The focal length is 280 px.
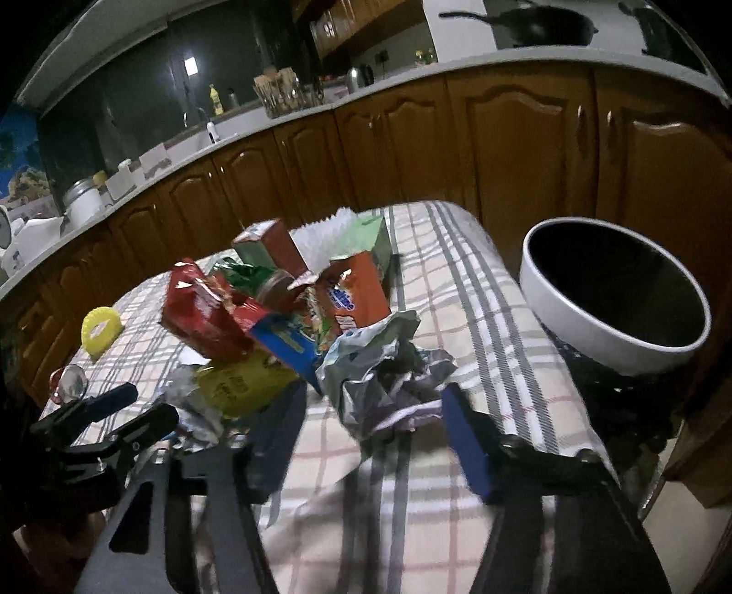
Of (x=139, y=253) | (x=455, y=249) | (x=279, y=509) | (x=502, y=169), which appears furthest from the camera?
(x=139, y=253)

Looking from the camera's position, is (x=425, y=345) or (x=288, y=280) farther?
(x=288, y=280)

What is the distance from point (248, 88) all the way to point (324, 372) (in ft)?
6.84

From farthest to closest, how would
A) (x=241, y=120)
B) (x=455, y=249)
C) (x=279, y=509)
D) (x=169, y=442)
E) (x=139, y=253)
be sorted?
(x=241, y=120), (x=139, y=253), (x=455, y=249), (x=169, y=442), (x=279, y=509)

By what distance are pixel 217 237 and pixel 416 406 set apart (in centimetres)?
149.4

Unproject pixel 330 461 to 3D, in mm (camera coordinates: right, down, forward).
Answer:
(-24, 82, 145)

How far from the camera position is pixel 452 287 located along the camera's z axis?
0.23m

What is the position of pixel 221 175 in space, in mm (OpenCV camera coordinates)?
(-752, -701, 1154)

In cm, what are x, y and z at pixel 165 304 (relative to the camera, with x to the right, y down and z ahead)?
(-13.4, -0.7, 15.0)

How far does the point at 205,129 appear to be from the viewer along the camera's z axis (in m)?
1.28

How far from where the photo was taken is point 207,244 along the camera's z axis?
127.5 centimetres

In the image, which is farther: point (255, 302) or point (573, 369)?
point (255, 302)

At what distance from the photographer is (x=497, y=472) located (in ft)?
0.20

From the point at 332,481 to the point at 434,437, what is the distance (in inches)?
2.35

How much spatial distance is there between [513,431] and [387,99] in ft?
3.76

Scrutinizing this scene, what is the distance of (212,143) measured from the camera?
4.318ft

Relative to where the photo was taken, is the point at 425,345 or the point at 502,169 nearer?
the point at 425,345

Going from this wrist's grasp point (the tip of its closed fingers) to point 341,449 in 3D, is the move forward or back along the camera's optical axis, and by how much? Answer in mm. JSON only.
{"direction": "forward", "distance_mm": 20}

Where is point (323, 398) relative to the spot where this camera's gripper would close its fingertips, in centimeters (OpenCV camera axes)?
(-3.4, 1.9, 5.3)

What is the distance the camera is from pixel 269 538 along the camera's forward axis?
10.7cm

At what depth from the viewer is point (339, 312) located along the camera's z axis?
179 millimetres

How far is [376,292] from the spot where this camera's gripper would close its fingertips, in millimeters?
76

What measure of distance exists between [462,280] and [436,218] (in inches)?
5.28

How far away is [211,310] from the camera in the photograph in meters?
0.15

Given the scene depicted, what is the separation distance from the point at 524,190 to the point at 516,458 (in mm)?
766

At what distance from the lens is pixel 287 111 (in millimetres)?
1398

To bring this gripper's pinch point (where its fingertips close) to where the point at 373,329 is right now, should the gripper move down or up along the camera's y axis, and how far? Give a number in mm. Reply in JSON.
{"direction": "up", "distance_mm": 30}
